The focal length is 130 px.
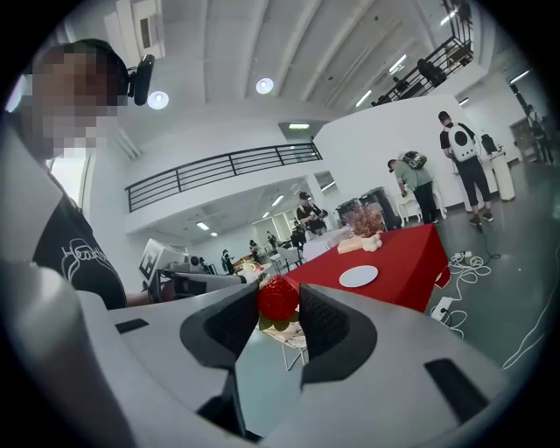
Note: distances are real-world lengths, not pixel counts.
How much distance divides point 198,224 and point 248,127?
11.990ft

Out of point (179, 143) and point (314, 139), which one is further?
point (314, 139)

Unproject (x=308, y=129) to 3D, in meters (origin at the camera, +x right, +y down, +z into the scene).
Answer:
(1.203, -3.848, 4.856)

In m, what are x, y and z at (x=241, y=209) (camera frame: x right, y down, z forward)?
(-1.380, -0.427, 4.697)

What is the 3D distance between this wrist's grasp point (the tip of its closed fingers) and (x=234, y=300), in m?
0.04

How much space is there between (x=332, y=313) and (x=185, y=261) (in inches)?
10.38

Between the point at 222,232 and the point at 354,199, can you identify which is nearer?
the point at 354,199

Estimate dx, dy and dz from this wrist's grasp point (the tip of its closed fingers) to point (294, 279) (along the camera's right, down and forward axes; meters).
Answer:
(0.091, 0.283, 0.616)

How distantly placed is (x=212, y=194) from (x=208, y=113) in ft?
9.40

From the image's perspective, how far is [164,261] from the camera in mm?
178

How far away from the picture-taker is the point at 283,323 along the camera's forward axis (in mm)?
99

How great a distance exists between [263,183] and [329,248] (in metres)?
2.50

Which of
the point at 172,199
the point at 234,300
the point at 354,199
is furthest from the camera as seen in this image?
the point at 354,199

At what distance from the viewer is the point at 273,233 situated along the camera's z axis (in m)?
6.07

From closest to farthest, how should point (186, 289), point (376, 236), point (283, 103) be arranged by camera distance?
point (186, 289) < point (376, 236) < point (283, 103)

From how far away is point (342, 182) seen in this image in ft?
12.52

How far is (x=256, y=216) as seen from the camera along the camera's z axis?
19.499ft

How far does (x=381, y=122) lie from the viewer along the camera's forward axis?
2136 mm

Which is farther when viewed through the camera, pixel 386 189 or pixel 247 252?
pixel 247 252

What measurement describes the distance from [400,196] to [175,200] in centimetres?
525.4

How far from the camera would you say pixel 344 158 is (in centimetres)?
349.1

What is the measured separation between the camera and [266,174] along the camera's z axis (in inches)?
141.18

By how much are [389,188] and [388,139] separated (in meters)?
1.14

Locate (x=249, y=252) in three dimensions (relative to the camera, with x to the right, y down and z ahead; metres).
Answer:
(-1.383, 1.438, 5.915)

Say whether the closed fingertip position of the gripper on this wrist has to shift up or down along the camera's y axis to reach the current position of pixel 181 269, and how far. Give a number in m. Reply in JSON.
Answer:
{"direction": "down", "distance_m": 0.032}

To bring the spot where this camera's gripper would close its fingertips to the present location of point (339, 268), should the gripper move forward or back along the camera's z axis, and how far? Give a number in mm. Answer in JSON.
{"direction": "forward", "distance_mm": 517}

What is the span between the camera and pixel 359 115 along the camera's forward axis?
2.56 m
